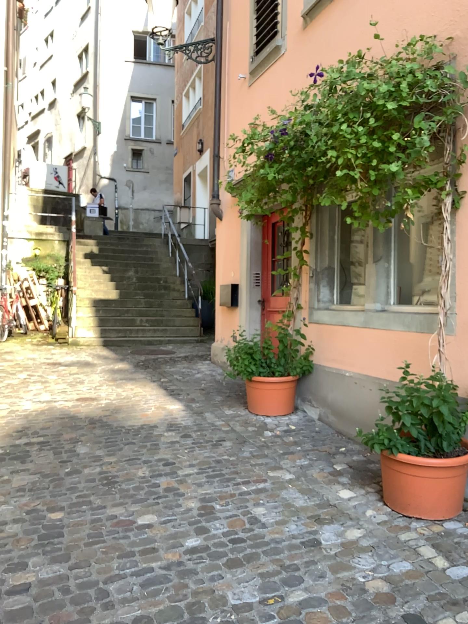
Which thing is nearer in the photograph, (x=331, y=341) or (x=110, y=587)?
(x=110, y=587)

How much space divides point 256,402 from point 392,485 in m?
1.88

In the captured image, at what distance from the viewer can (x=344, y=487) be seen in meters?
3.18

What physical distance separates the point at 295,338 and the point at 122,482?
2055 millimetres

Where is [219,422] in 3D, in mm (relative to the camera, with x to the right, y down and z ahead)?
(-132, 942, 4418)

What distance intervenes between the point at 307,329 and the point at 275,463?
1.63m

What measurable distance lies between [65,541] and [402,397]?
184 centimetres

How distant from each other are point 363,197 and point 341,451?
1.80m

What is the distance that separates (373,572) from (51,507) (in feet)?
5.61

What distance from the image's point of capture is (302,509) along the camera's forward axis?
289 cm

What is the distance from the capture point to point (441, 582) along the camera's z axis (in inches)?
89.1

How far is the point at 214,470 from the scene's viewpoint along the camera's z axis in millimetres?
3393

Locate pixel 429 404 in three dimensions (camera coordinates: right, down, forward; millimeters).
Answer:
(1005, 489, 2709)

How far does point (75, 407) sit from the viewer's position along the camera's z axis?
4.72 metres

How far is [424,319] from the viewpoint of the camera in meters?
3.45

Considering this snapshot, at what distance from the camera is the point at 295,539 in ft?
8.48

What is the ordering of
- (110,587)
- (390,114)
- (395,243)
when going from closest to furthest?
(110,587) → (390,114) → (395,243)

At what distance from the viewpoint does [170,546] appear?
98.3 inches

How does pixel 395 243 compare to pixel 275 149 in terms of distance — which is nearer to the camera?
pixel 395 243

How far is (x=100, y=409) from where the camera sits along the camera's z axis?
466 cm

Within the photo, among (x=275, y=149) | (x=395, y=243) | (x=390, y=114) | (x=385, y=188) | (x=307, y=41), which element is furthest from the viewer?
(x=307, y=41)

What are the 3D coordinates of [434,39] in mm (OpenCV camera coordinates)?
(1226, -1672, 3223)
